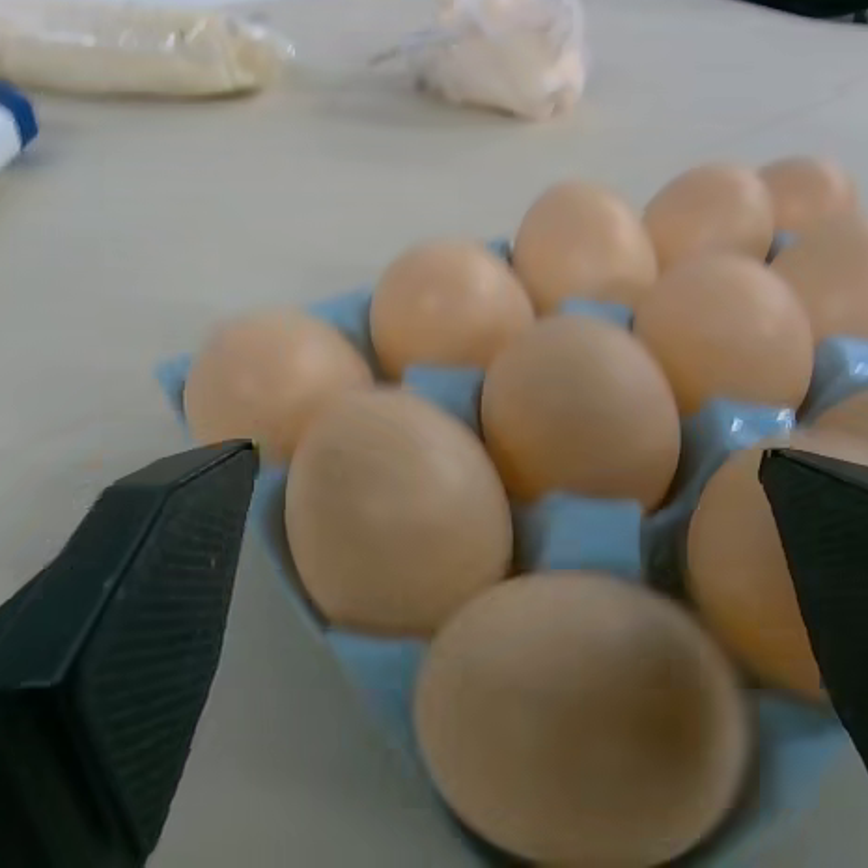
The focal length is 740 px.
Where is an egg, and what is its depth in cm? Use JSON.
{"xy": [583, 732], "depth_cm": 9.3}
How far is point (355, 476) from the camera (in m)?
0.122
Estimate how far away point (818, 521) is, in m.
0.088
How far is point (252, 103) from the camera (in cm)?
41.1
